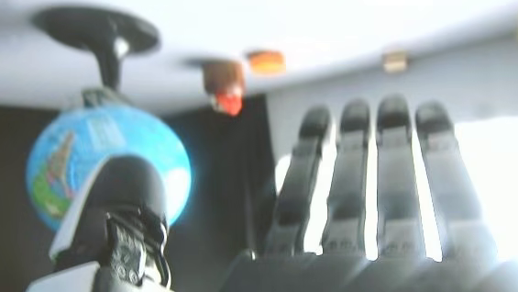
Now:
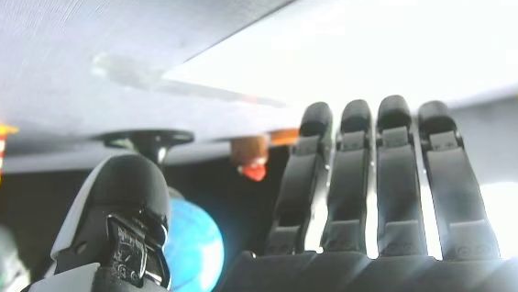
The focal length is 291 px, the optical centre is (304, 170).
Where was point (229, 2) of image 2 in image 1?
out of view
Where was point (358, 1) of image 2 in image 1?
out of view
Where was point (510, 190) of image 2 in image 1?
[500, 130]
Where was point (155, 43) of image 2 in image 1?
out of view
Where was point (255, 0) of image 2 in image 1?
out of view
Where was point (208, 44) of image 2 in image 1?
out of view
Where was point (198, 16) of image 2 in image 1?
out of view
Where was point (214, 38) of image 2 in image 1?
out of view
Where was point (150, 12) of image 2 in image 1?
out of view
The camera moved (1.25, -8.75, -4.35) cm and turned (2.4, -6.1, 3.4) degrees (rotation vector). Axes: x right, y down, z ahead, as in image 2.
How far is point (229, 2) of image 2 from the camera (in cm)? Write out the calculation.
Same point in image 1: out of view, so can't triangulate
Depth by eye ≈ 12.3 cm
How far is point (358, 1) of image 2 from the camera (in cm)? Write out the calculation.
Same point in image 1: out of view, so can't triangulate
Depth by eye ≈ 13.4 cm
